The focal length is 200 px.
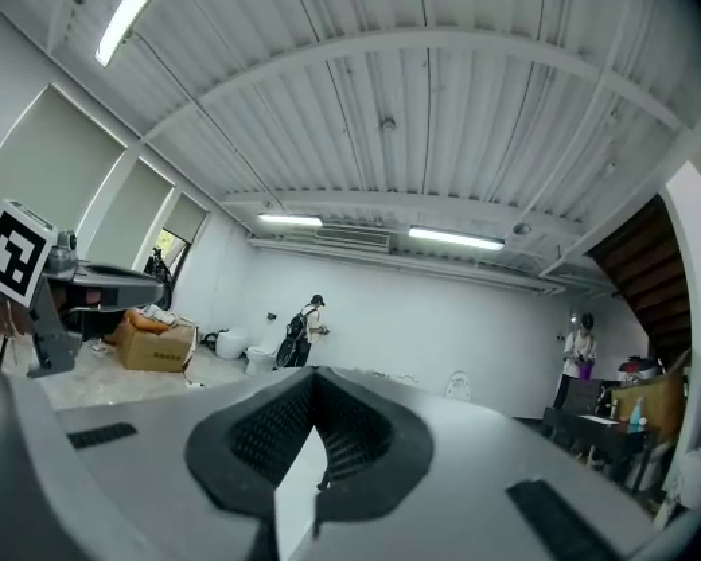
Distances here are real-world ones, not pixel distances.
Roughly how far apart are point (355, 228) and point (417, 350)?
2106mm

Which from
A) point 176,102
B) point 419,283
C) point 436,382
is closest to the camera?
point 176,102

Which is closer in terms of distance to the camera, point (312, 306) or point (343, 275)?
point (312, 306)

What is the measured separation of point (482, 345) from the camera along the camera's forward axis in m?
2.93

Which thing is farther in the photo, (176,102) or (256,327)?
(256,327)

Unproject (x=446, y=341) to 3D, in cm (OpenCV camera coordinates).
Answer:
(150.6, 94.4, 306.3)

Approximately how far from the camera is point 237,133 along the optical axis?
1728 millimetres

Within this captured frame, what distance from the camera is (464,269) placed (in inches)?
116.95

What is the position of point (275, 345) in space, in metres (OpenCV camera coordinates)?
(-1.380, 1.226, 3.543)

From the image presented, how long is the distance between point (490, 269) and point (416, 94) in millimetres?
2757

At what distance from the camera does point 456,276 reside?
3.25 metres

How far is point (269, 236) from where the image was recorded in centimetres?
429.4

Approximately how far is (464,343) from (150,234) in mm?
5151

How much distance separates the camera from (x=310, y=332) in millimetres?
2943

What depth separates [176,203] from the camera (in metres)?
2.54

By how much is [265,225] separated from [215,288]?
165.2 cm

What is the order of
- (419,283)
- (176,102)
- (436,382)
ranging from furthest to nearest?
1. (419,283)
2. (436,382)
3. (176,102)

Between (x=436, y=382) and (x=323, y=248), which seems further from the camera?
(x=323, y=248)

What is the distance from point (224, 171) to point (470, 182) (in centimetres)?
317.9

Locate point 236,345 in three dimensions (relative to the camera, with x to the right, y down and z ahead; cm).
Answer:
(-207.1, 122.3, 329.9)

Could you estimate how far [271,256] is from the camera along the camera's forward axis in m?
4.25

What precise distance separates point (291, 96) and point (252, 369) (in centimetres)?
367.6

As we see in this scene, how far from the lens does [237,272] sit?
12.942 ft
